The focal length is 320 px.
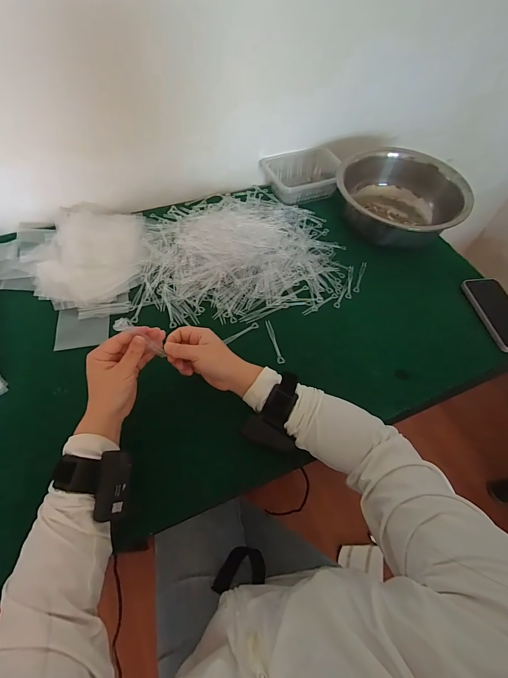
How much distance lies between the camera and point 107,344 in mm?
396

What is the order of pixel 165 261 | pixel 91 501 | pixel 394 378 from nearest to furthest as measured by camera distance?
pixel 91 501 < pixel 394 378 < pixel 165 261

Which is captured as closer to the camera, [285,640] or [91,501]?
[285,640]

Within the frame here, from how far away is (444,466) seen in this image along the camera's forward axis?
3.979 feet

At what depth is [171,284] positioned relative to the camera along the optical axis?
1.880 ft

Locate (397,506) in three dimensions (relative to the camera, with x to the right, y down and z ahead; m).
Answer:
(0.144, 0.169, 0.319)

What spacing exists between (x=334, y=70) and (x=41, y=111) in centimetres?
63.3

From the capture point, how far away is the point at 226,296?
57.4 centimetres

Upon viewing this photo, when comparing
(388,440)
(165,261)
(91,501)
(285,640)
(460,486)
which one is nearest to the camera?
(285,640)

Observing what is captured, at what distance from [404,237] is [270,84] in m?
0.449

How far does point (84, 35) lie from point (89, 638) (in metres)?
0.857

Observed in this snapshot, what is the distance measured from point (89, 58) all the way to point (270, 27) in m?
0.360

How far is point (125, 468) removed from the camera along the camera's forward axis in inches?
13.59

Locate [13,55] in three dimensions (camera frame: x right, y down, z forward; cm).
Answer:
(-41.4, -48.6, 54.4)

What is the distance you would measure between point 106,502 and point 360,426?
0.988 ft

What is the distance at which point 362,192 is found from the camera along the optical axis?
2.353 feet

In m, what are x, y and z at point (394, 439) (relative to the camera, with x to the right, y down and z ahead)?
(0.172, 0.123, 0.386)

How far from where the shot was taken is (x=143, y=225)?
0.651 metres

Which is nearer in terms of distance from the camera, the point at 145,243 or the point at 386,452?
the point at 386,452

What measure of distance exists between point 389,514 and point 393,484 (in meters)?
0.030

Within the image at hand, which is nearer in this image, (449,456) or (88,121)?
(88,121)

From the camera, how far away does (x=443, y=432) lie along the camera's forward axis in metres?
1.214

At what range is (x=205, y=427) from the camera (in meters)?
0.520
